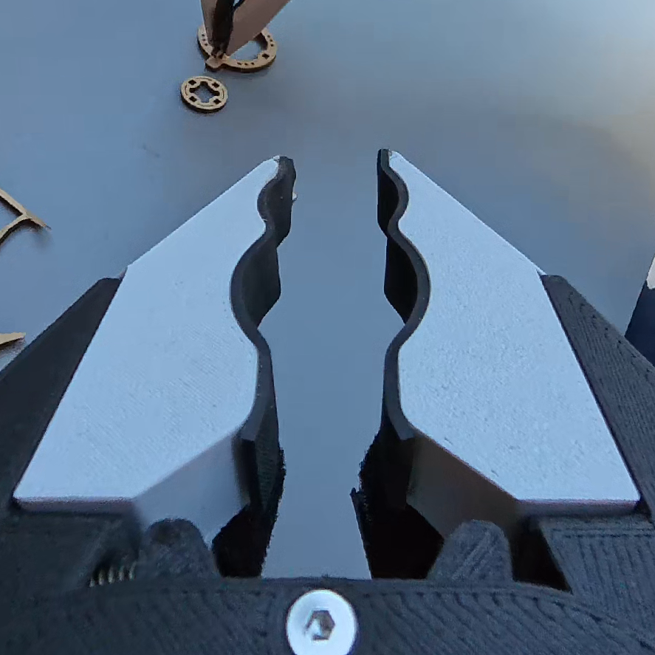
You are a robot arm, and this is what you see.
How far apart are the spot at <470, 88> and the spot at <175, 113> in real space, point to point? roughly 17.7 cm
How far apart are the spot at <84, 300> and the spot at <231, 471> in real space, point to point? roughly 3.8 cm
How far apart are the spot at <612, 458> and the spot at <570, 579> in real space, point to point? roughly 1.6 cm
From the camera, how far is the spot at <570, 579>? roughly 6.2 cm
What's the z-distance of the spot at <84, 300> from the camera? roughly 9.3 cm
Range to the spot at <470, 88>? roughly 33.0 cm
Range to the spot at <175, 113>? roughly 25.9 cm
